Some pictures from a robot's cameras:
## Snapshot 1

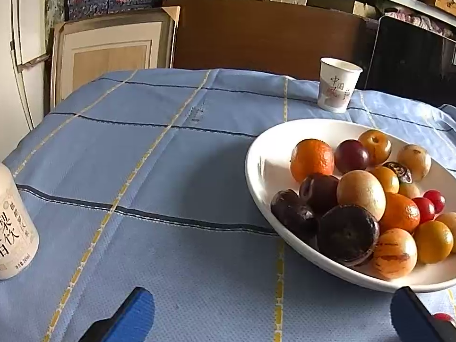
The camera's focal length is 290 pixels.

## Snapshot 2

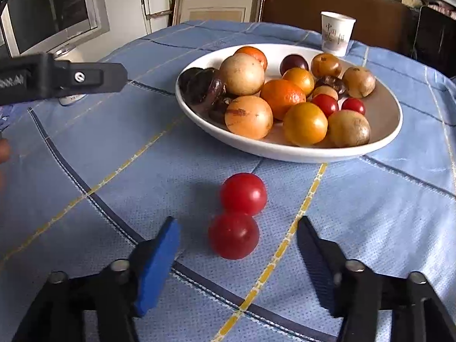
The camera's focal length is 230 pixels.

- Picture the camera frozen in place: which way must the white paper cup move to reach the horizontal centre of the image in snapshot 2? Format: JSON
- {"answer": "left"}
